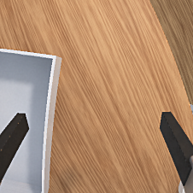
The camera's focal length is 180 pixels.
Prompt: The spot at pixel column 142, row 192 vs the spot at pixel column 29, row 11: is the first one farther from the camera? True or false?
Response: True.

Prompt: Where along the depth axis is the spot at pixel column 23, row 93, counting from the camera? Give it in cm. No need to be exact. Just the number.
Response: 25

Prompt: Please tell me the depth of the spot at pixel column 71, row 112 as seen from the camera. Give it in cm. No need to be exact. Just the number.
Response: 26

